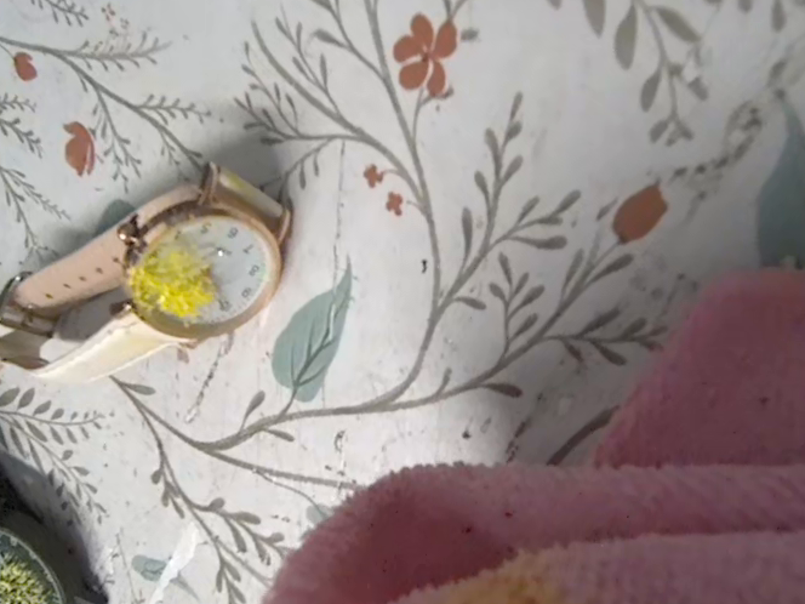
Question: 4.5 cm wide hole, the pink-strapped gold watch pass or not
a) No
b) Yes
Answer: b)

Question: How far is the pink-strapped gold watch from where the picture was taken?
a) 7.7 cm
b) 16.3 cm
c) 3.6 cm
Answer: b)

